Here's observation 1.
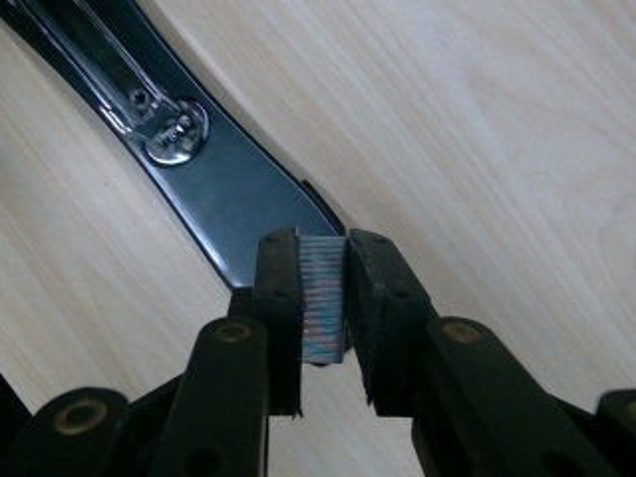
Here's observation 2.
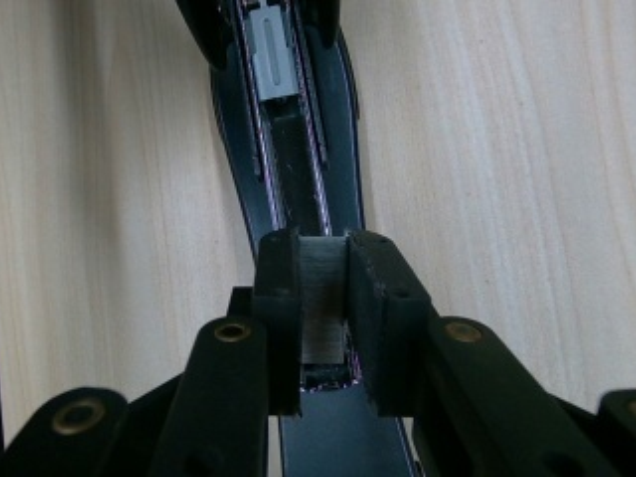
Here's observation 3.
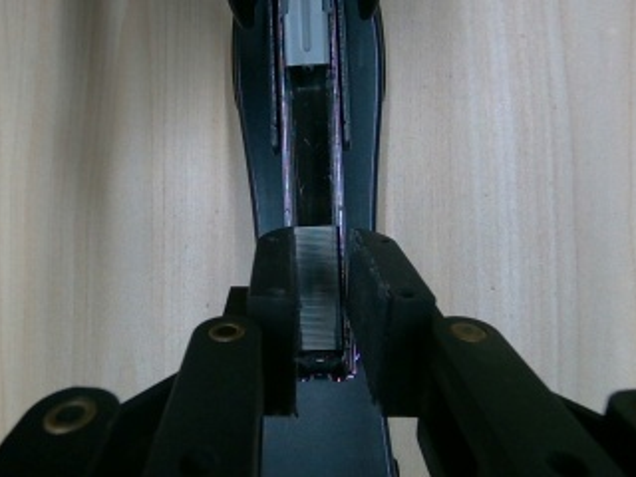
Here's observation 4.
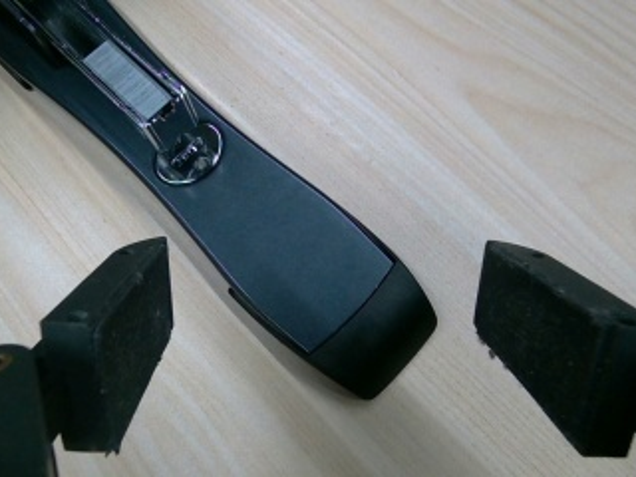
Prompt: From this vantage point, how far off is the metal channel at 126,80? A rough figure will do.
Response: 5 in

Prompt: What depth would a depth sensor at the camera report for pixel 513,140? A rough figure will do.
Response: 7 in

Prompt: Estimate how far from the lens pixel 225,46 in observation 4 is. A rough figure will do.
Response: 7 in

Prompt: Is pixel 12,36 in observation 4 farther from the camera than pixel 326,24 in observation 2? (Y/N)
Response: Y

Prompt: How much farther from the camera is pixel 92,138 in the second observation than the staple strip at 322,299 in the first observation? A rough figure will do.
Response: 3 in

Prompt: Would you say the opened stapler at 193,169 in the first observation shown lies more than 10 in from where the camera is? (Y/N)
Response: N

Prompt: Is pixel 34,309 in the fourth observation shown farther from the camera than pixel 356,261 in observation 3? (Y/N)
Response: Y

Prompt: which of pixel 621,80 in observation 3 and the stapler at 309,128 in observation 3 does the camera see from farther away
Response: pixel 621,80 in observation 3

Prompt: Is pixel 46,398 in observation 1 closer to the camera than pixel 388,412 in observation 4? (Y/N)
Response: N

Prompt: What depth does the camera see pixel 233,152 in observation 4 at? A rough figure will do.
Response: 6 in

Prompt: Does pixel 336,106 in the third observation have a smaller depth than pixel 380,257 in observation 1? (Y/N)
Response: N

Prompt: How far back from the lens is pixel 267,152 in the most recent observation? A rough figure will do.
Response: 6 in

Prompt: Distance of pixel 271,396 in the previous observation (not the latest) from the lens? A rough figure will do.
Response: 3 in

